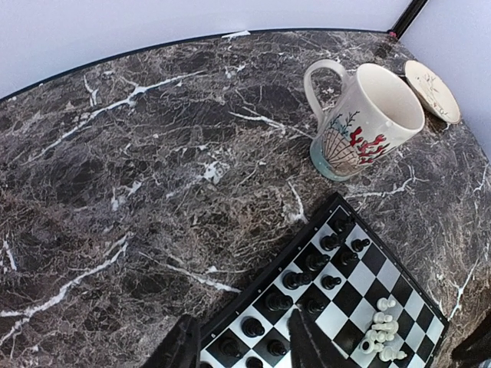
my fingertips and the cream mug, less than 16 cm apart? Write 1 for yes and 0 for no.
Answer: 0
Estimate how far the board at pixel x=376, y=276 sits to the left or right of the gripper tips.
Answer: 16 cm to the right or so.
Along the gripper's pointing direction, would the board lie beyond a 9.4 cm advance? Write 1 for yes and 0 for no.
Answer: 1
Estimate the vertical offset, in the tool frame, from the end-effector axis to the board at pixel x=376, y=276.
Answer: You'd move 13 cm down.
